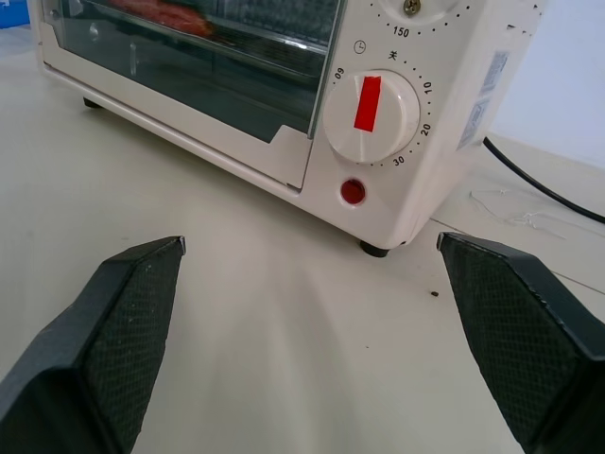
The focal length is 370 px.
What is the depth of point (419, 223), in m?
0.211
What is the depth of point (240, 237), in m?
0.228
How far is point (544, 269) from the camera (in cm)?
7.1
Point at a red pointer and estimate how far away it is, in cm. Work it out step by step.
Pixel: (371, 113)
Edge pixels: (363, 129), (373, 76)
Size in the image = sqrt((373 - 363)**2 + (129 - 76)**2) = 54 px
True size ~ 2.3 cm
Depth = focal length * true size / size in the image = 370 * 2.3 / 54 = 15.8 cm
